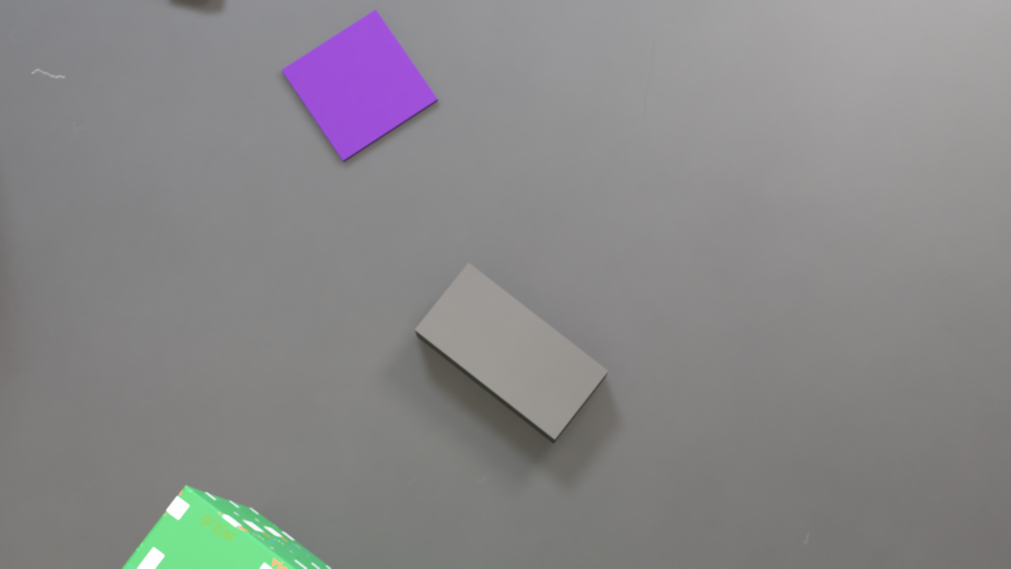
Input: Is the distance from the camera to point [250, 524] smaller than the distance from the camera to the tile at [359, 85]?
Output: yes
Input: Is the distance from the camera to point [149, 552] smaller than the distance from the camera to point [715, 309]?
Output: yes
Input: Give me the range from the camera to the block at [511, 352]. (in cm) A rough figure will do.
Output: 71
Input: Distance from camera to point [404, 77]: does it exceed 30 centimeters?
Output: yes
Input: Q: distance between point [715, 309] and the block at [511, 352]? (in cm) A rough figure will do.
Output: 9
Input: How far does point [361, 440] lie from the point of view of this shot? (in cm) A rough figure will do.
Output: 72
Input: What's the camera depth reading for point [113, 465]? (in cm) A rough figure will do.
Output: 72
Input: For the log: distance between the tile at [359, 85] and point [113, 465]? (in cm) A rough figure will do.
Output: 19
